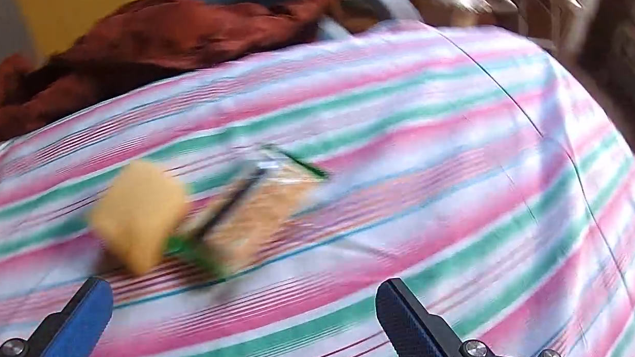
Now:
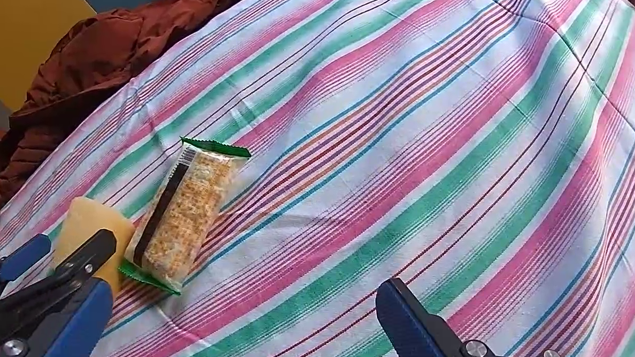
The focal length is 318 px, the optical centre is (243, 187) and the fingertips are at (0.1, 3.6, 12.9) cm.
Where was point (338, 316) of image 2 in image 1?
[378, 331]
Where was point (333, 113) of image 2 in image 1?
[398, 168]
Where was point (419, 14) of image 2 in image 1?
[475, 112]
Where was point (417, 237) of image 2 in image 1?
[446, 283]
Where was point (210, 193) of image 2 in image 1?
[286, 201]
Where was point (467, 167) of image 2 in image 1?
[488, 242]
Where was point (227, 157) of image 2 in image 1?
[306, 174]
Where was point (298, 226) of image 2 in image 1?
[357, 251]
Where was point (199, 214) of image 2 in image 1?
[275, 216]
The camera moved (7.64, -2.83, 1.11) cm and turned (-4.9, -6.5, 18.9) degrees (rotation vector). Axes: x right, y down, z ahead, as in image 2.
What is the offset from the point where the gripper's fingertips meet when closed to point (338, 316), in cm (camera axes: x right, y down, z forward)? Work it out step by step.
In image 1: (378, 331)
Lens distortion: too large to triangulate
Depth by eye: about 15.7 cm
Right of the camera: about 5.1 cm
Down from the camera: about 7.0 cm
Offset = (right, down, depth) - fingertips = (5.1, 7.0, 15.7) - (0.1, 3.6, 12.9) = (5.0, 3.4, 2.8) cm
Would the fingertips close on that exact spot? no
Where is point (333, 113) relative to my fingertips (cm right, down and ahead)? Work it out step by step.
In image 1: (398, 168)
Lens distortion: too large to triangulate
Depth by eye: about 20.9 cm
Right of the camera: about 6.2 cm
Down from the camera: about -5.1 cm
Offset = (right, down, depth) - fingertips = (6.2, -5.1, 20.9) - (0.1, 3.6, 12.9) = (6.1, -8.7, 8.0) cm
Would the fingertips close on that exact spot? no
